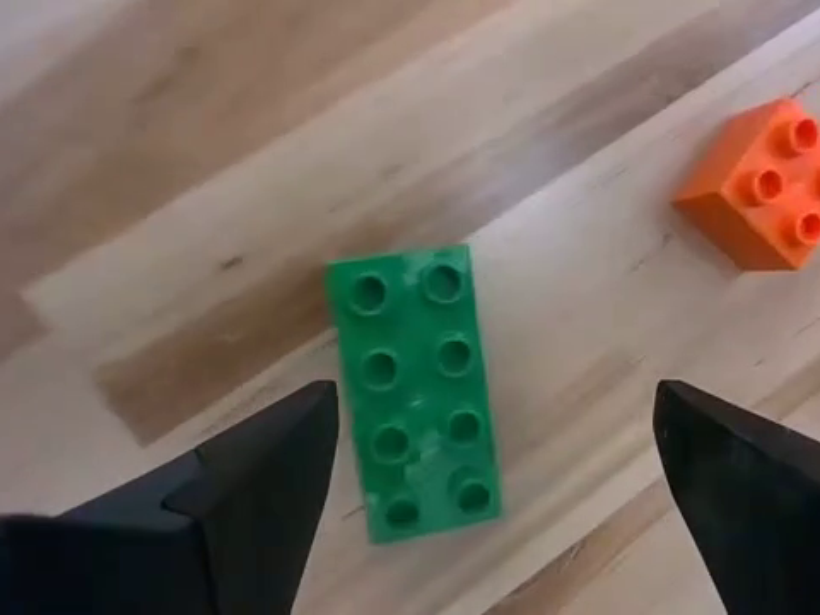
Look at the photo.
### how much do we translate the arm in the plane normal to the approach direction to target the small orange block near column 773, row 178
Move 70 millimeters to the right and 40 millimeters up to align with the small orange block near column 773, row 178.

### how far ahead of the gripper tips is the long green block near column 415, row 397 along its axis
10 millimeters.

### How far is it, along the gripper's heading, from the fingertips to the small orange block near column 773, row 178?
The small orange block near column 773, row 178: 44 millimeters.

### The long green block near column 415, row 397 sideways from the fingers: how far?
18 millimeters to the left.

